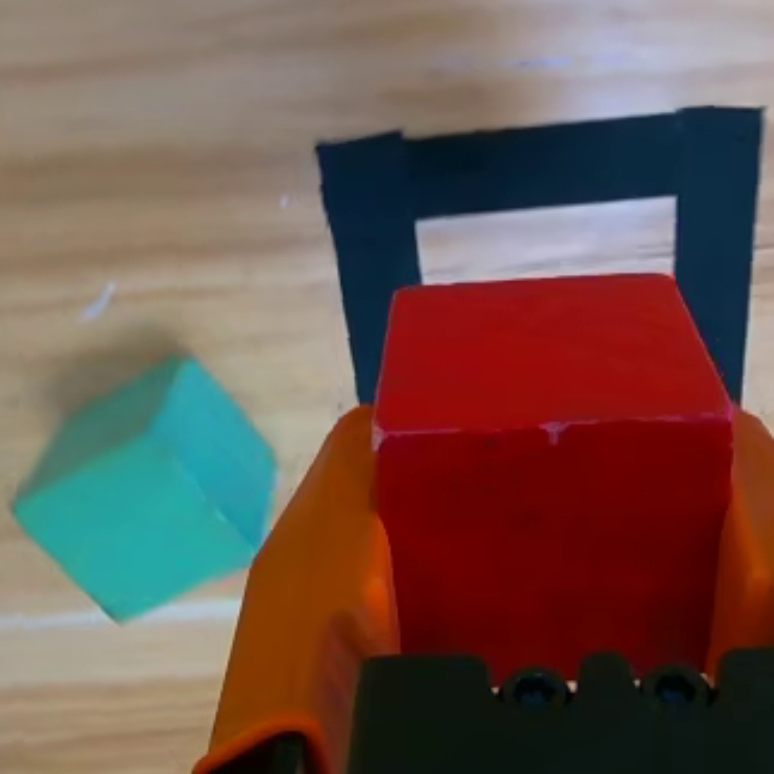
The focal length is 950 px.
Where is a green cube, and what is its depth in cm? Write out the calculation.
Pixel: (144, 497)
Opposite edges: (67, 573), (243, 414)
Apparent size = sqrt((243 - 67)^2 + (573 - 414)^2) = 237 px
Actual size ≈ 5.5 cm
Distance = focal length * actual size / apparent size = 950 * 5.5 / 237 = 22.0 cm
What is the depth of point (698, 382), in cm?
11.2
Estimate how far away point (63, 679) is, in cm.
28.6
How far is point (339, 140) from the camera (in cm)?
21.3
